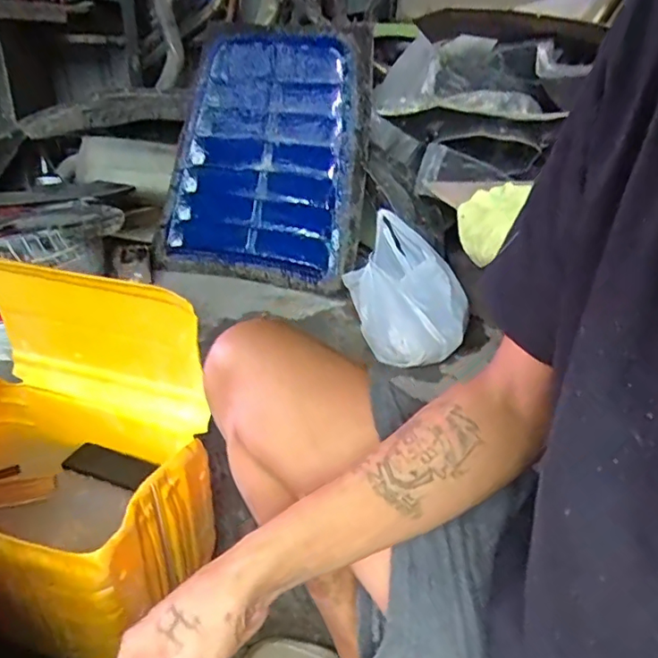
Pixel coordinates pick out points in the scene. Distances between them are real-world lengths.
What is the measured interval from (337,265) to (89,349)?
36.67 inches

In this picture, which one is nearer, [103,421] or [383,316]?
[103,421]

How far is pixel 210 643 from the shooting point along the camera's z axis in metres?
0.343

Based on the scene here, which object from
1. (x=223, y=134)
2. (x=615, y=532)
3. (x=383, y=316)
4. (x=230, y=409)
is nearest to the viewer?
(x=615, y=532)

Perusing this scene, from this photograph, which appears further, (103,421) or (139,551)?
(103,421)

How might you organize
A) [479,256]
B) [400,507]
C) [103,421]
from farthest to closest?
[479,256] → [103,421] → [400,507]

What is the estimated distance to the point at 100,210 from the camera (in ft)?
5.158

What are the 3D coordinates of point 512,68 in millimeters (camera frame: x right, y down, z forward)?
(546, -774, 1605)

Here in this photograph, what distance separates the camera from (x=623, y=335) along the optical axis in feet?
0.760

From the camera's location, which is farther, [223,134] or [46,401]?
[223,134]

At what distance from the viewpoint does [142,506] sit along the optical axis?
62.1 centimetres

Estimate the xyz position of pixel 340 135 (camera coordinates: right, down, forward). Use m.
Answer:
(0.032, -0.548, 1.530)

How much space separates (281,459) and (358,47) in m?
1.336

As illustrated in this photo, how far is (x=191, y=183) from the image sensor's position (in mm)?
1747

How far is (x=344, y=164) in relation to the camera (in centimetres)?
155.3

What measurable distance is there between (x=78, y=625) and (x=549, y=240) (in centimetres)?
62.7

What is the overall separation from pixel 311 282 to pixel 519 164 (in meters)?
0.725

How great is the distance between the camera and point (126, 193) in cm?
180.7

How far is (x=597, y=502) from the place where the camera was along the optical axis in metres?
0.241

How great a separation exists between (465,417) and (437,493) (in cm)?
5.9

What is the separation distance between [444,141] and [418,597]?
1329 millimetres

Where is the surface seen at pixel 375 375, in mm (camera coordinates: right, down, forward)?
(115, 115, 1350)

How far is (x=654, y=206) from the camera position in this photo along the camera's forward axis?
228 mm
